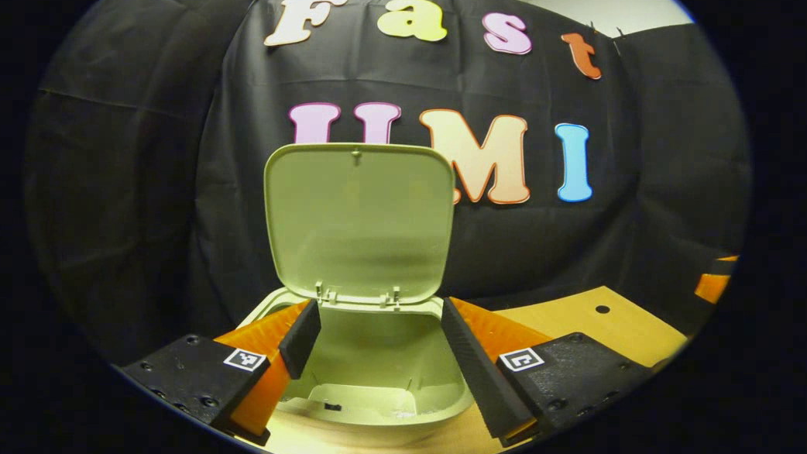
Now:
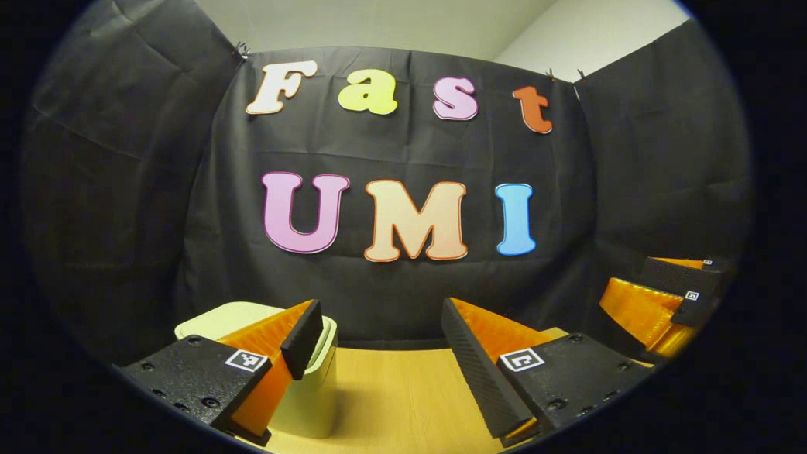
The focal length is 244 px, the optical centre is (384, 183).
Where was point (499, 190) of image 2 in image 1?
[558, 129]
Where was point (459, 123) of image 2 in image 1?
[514, 57]
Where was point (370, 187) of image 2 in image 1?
[425, 116]
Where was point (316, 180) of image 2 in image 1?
[359, 110]
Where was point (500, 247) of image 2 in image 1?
[561, 192]
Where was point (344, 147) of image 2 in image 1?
[390, 73]
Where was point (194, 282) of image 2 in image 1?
[210, 250]
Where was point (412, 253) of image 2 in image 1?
[473, 195]
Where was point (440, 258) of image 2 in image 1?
[502, 202]
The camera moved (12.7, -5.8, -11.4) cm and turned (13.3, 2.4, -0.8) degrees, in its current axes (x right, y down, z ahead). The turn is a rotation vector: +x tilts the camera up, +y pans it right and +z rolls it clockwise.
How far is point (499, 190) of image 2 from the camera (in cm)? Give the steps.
In image 1: (558, 129)
Lens distortion: too large to triangulate
Estimated depth ≈ 76.2 cm
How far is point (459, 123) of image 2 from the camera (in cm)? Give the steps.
In image 1: (514, 57)
Lens distortion: too large to triangulate
Estimated depth ≈ 83.9 cm
